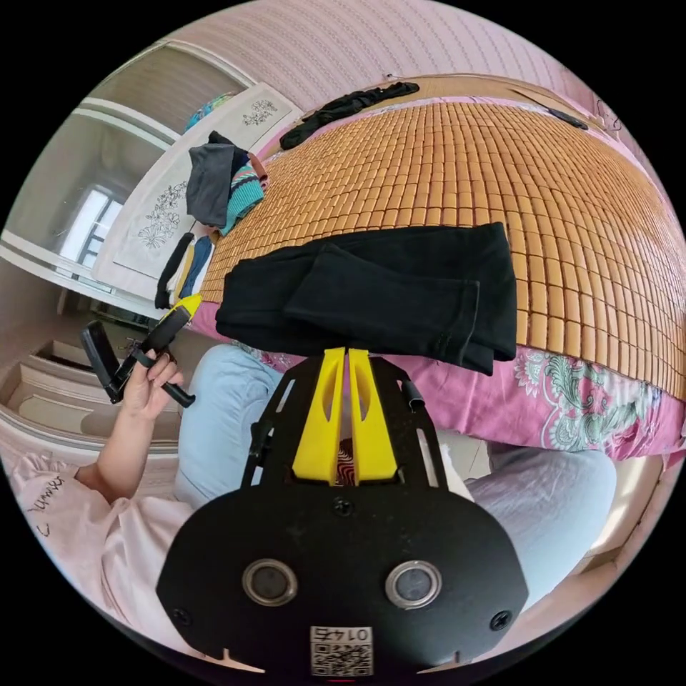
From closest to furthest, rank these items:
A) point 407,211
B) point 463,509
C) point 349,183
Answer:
point 463,509 → point 407,211 → point 349,183

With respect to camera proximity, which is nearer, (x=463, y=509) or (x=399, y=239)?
(x=463, y=509)

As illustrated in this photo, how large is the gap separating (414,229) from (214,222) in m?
0.705

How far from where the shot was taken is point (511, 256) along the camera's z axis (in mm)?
169

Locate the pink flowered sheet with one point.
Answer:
(572, 406)

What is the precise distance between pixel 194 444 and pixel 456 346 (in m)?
0.362

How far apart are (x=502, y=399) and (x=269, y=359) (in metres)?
0.363

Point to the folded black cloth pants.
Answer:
(400, 293)

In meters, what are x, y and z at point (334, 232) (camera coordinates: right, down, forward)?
(-0.019, -0.197, 0.305)

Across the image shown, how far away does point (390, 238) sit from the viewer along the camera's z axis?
0.226m

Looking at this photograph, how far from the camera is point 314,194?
37.4cm

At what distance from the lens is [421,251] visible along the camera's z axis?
203mm

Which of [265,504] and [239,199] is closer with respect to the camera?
[265,504]

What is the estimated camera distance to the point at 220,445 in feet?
0.789

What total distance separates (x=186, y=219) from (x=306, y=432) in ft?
3.813

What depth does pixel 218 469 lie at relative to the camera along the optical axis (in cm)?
21.3

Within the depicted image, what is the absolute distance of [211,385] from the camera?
1.028ft

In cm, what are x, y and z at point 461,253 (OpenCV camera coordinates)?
(12.5, -10.4, 18.0)

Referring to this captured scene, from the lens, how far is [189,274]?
0.564 meters
